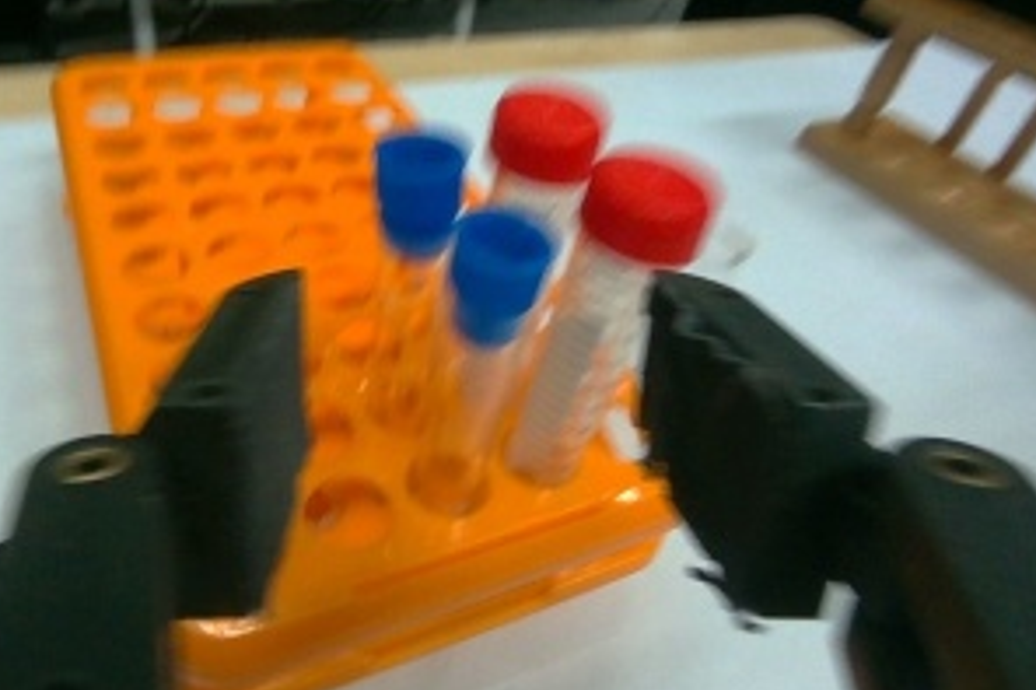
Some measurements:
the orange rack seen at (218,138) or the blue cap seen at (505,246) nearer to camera the blue cap
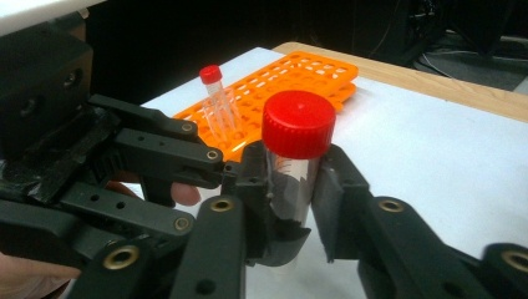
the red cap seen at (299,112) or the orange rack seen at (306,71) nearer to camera the red cap
